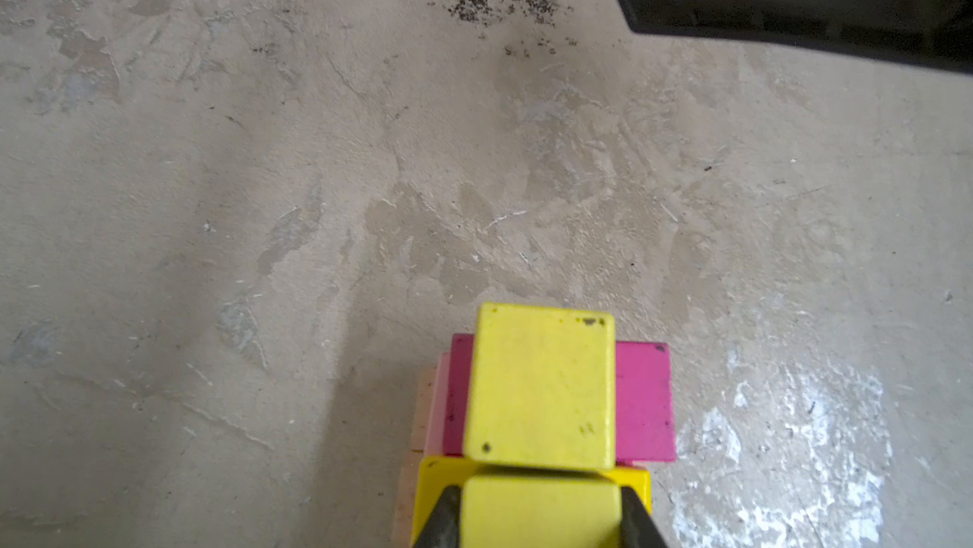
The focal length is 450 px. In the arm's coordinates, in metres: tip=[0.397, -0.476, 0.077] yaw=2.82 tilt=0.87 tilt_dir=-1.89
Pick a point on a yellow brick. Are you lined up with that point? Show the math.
Yellow brick: pixel (542, 376)
Where the gripper would land if lowered vertically: (533, 520)
Offset right in the image ~ 0.001 m
Offset up in the image ~ 0.025 m
Image right, in the arm's axes = (cos(yaw), sin(yaw)) = (cos(2.82), sin(2.82)) = (-0.949, 0.316)
Image up, in the arm's axes = (-sin(yaw), cos(yaw)) = (-0.316, -0.949)
Move = offset right * image right + offset up * image up = 0.001 * (-0.949, 0.316) + 0.025 * (-0.316, -0.949) = (-0.009, -0.023) m
New position = tip + move = (0.397, -0.476) + (-0.009, -0.023) = (0.388, -0.499) m
Distance to move = sqrt((-0.009)**2 + (-0.023)**2) = 0.025 m
Lined up (within 0.02 m)? 0.025 >= 0.02, so no
